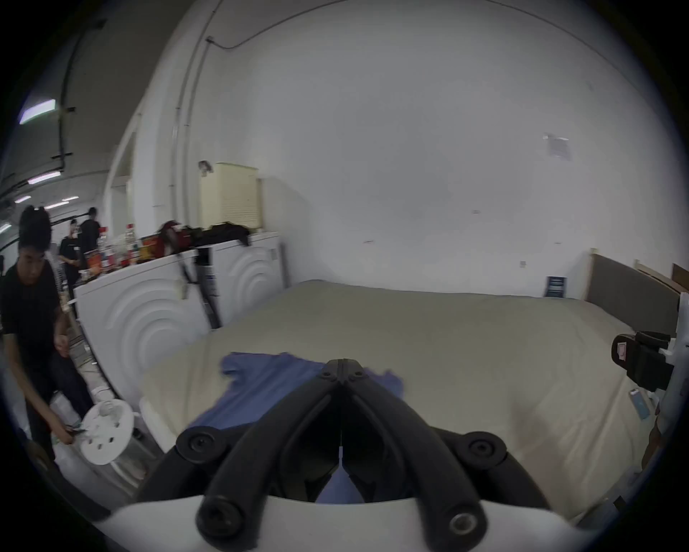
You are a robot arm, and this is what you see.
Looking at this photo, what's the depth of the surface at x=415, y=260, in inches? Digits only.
45.7

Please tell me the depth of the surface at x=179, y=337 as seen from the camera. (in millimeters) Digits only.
636

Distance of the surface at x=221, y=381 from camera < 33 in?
yes

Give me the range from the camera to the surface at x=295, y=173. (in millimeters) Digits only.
1264

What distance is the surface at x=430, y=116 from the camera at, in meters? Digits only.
0.880

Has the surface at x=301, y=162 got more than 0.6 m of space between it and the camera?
yes

